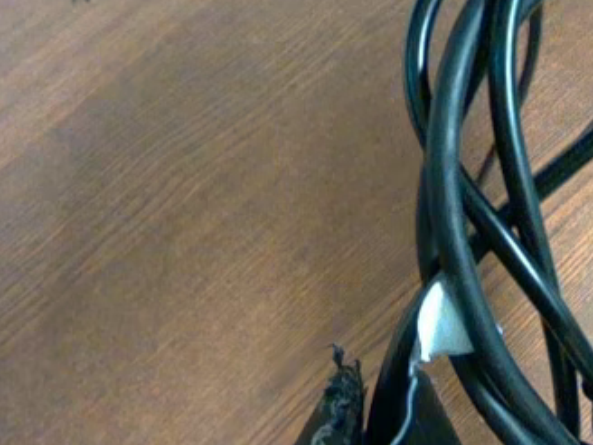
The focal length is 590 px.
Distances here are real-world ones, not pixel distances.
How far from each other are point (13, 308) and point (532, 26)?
1.171 ft

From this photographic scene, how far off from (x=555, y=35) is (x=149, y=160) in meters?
0.268

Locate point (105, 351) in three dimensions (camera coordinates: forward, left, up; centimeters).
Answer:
(35.1, 10.4, -7.2)

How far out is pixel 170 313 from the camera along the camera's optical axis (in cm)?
34.9

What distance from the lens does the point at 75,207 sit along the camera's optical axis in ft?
1.266

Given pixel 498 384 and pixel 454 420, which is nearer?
pixel 498 384

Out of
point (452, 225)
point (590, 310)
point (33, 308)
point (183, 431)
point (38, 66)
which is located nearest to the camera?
point (452, 225)

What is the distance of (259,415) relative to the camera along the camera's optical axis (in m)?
0.319

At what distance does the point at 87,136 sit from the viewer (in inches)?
15.75

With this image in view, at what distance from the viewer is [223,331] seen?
1.109ft

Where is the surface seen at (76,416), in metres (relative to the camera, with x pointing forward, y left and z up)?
(0.343, 0.116, -0.104)

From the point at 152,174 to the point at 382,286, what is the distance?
0.525 ft

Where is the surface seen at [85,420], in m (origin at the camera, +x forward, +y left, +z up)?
(0.341, 0.111, -0.106)

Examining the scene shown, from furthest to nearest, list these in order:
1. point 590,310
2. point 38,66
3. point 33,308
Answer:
point 38,66
point 33,308
point 590,310

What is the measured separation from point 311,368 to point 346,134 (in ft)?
0.454

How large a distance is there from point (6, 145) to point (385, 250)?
259mm

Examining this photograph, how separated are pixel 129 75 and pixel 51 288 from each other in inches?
5.71

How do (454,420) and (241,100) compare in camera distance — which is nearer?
(454,420)

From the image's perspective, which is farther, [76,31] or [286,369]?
[76,31]

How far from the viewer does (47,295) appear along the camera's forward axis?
1.216ft

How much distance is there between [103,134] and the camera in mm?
398

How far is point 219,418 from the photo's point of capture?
0.324 m

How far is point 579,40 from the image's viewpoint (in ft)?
1.118
